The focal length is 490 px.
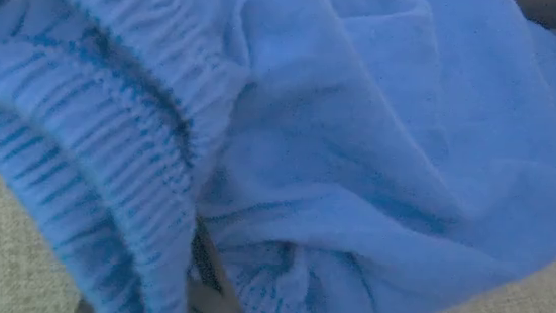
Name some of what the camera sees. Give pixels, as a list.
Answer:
- ribbed elastic waistband (137,200)

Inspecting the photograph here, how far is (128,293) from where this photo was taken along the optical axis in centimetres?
6.8

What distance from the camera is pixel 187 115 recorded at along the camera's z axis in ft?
0.245

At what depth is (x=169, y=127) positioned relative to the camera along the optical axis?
75 mm

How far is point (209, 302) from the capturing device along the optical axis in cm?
7.5

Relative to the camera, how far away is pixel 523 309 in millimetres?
180
